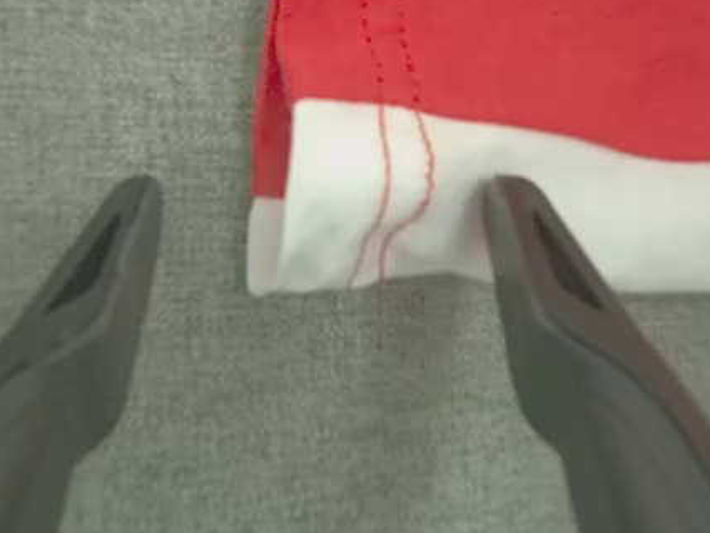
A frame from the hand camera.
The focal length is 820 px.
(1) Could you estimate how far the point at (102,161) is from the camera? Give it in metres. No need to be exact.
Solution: 0.10m
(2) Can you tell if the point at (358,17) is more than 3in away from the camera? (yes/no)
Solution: yes
